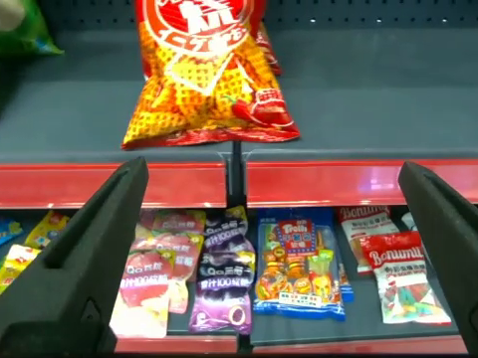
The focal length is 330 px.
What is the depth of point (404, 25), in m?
0.408
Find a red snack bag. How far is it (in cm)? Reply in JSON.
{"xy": [392, 250], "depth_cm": 54.6}
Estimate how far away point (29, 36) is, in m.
0.342
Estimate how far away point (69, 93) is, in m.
0.298
